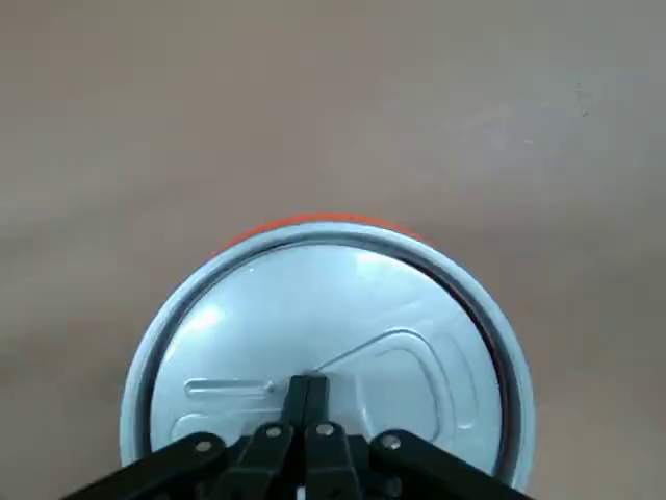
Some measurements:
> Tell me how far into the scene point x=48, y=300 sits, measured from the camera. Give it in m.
0.349
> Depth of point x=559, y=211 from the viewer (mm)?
370
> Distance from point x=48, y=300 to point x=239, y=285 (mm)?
290
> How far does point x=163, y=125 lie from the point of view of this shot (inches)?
14.0
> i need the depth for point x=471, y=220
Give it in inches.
14.4
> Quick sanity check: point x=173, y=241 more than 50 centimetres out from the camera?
Nope
